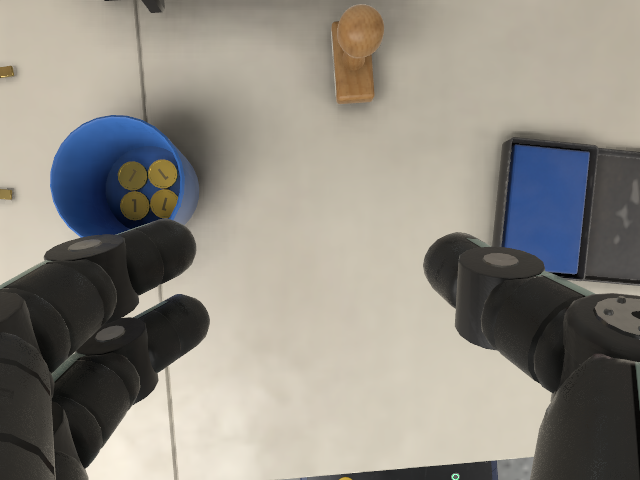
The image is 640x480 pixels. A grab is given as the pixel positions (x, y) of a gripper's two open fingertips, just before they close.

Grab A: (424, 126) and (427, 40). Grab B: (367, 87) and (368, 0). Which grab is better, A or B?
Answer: B

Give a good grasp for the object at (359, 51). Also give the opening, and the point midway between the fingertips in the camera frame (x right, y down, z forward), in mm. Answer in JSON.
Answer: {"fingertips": [[321, 34], [393, 53]], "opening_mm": 53, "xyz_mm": [27, -139, 291]}

